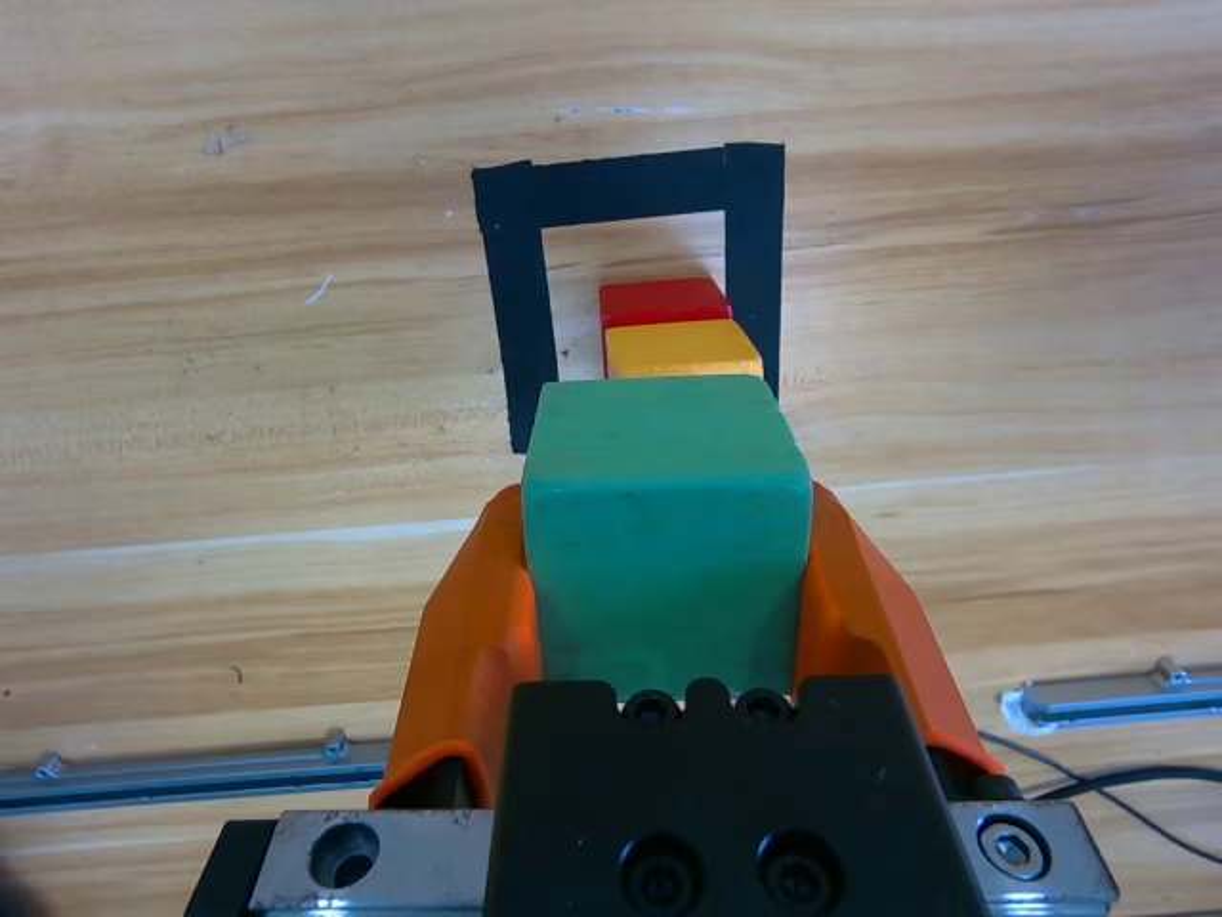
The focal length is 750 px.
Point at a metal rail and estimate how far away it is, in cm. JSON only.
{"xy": [1106, 700], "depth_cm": 34.0}
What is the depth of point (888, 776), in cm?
6.7
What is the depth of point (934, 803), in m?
0.065
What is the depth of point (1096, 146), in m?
0.247
